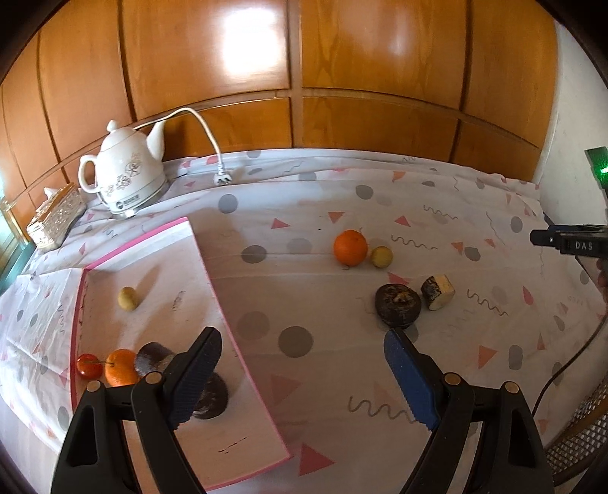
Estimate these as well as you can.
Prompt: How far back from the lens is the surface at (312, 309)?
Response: 0.220 meters

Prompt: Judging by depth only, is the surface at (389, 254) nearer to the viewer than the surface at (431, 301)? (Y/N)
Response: N

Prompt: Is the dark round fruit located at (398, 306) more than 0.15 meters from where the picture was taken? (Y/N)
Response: Y

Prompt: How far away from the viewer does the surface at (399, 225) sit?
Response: 0.319 meters

